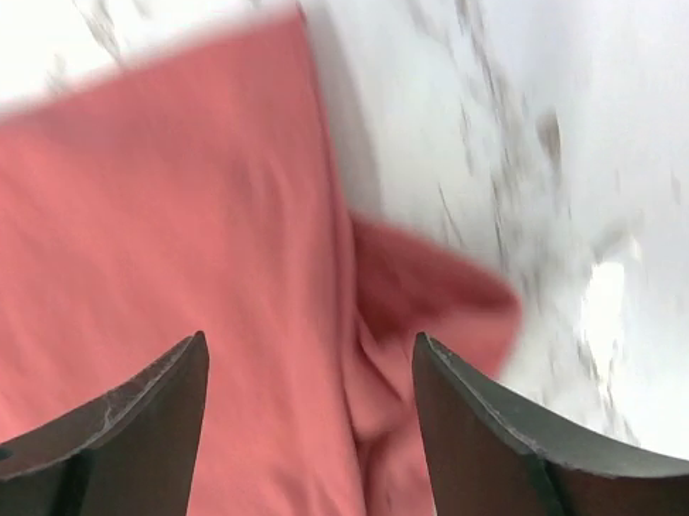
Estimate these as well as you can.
From the surface at <259, 86>, how far is the surface at <365, 86>? I need it in millimeters.

39

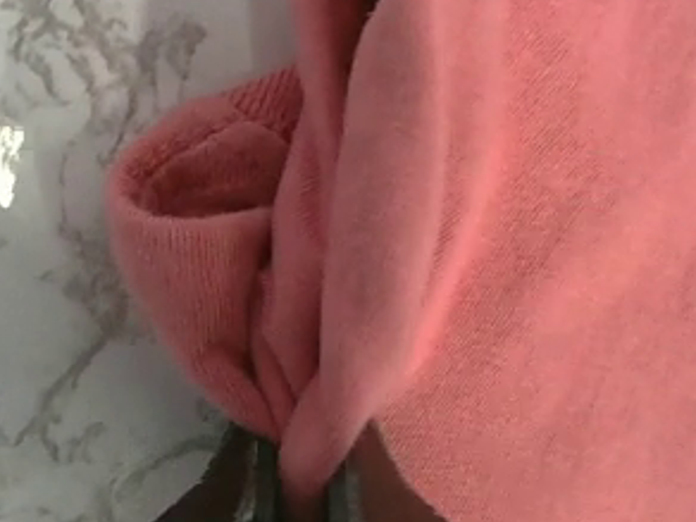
From the surface at <530, 129>, how far is the surface at <604, 275>? I need it in millimeters.

33

